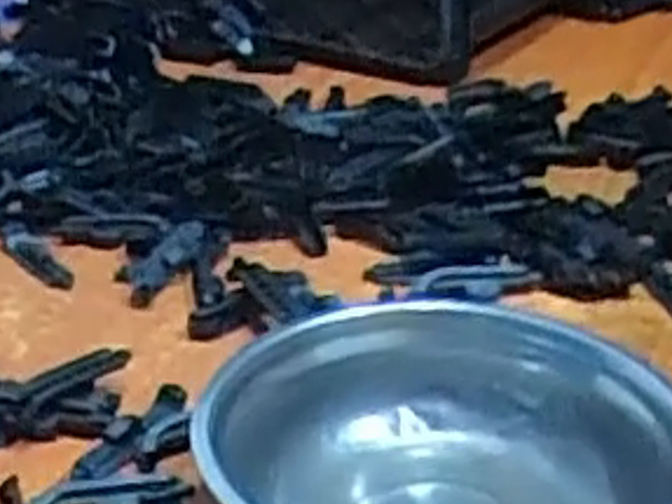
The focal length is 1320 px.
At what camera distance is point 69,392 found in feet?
2.14

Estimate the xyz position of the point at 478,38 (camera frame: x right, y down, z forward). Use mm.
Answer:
(123, -186, 1171)

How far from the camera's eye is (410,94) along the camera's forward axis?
1.03 meters

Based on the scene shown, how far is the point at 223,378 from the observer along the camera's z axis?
2.024 feet

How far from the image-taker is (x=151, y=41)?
119.2 centimetres

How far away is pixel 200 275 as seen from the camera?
79.0 cm

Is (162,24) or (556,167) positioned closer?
(556,167)

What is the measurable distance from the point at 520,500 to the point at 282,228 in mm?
284

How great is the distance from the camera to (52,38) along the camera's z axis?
130.7cm

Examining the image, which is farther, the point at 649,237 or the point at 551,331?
the point at 649,237

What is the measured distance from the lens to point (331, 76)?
3.570 feet

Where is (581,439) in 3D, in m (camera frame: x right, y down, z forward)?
(0.106, 0.082, 0.609)

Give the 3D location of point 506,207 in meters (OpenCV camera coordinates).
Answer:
(0.105, -0.028, 0.853)

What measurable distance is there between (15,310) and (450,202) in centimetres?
28.4

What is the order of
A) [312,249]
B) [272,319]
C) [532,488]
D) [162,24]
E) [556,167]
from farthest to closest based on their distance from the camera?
[162,24] → [556,167] → [312,249] → [272,319] → [532,488]

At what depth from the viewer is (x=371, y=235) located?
2.781 ft

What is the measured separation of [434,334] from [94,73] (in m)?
0.47

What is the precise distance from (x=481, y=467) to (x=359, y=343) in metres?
0.08

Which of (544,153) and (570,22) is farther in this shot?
(570,22)

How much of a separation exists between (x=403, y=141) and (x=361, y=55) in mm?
203

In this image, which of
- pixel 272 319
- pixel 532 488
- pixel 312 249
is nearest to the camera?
pixel 532 488

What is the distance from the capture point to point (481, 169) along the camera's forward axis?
90.6 cm

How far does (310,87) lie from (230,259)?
319mm
